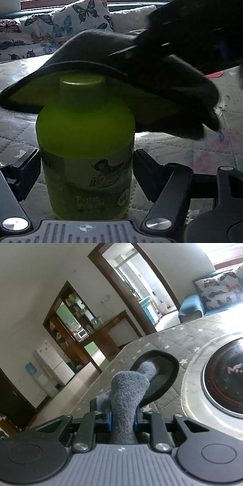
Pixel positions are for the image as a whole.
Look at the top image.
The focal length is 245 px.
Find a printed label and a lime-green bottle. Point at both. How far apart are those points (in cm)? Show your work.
Printed label: at (93, 179), depth ≈ 11.8 cm
Lime-green bottle: at (84, 142), depth ≈ 11.3 cm
Gap in the image plane ≈ 2.1 cm
Depth gap = 11.8 − 11.3 = 0.5 cm
Straight-line distance = √(gap in the image plane² + depth gap²) = √(2.1² + 0.5²) = 2.2 cm
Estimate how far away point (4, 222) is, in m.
0.063
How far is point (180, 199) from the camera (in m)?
0.073
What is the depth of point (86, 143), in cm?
11.3
